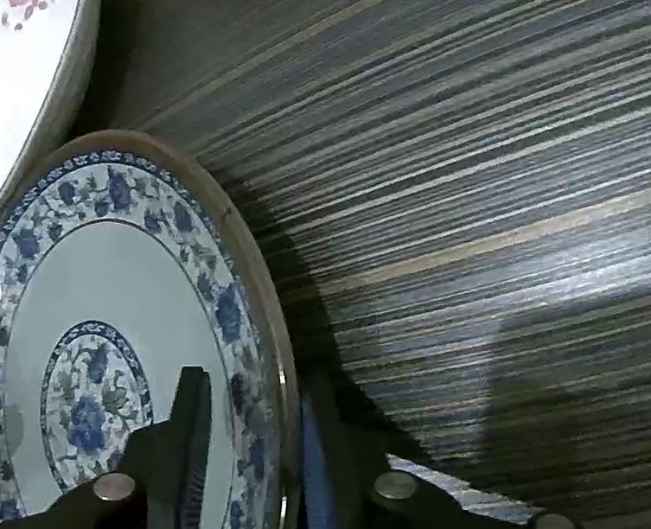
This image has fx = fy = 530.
Question: How far off is the surface at (534, 304) from whoever took this picture?
(a) 20cm
(b) 2cm
(c) 10cm
(d) 5cm
Answer: c

Question: What's the depth to the surface at (306, 456)?
(a) 2cm
(b) 20cm
(c) 4cm
(d) 9cm
Answer: d

Question: Is the surface at (66, 379) nearer than 8.6cm to the camera or not?
(a) Yes
(b) No
Answer: b

Question: Along the viewing direction, how far away is the surface at (92, 62)?
(a) 28cm
(b) 19cm
(c) 42cm
(d) 13cm
Answer: b

Question: Estimate the camera's range to the surface at (175, 49).
(a) 40cm
(b) 17cm
(c) 26cm
(d) 11cm
Answer: b

Question: Next, the distance between the surface at (534, 304) and the surface at (92, 62).
(a) 36cm
(b) 18cm
(c) 5cm
(d) 9cm
Answer: b

Question: From the camera, how far is the surface at (354, 337)?
(a) 5cm
(b) 12cm
(c) 25cm
Answer: b

Question: what is distance of the surface at (375, 51) to the camera
(a) 23cm
(b) 43cm
(c) 79cm
(d) 13cm
Answer: d

